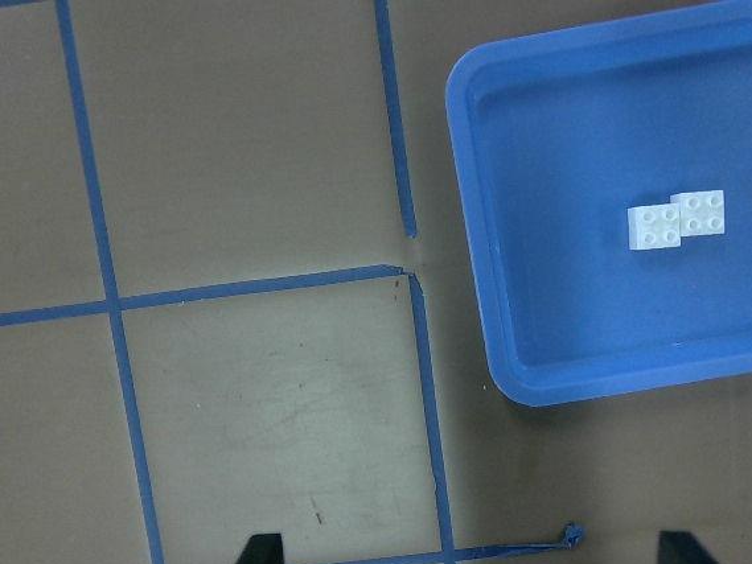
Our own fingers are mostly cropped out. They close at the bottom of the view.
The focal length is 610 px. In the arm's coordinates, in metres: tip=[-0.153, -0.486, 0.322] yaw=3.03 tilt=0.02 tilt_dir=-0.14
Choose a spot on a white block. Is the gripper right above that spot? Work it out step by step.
White block: at (656, 223)
Where the gripper would land: (450, 348)
Gap right in the picture ~ 0.152 m
Gap up in the picture ~ 0.095 m
Picture right, in the arm's axes = (cos(yaw), sin(yaw)) = (cos(3.03), sin(3.03)) = (-0.994, 0.111)
Picture up, in the arm's axes = (-sin(yaw), cos(yaw)) = (-0.111, -0.994)
Move = gap right * picture right + gap up * picture up = 0.152 * (-0.994, 0.111) + 0.095 * (-0.111, -0.994) = (-0.162, -0.078) m
Goal = tip + move = (-0.153, -0.486) + (-0.162, -0.078) = (-0.315, -0.564) m
Length of the move = sqrt((-0.162)**2 + (-0.078)**2) = 0.180 m
Lined up (within 0.02 m)? 0.180 >= 0.02, so no
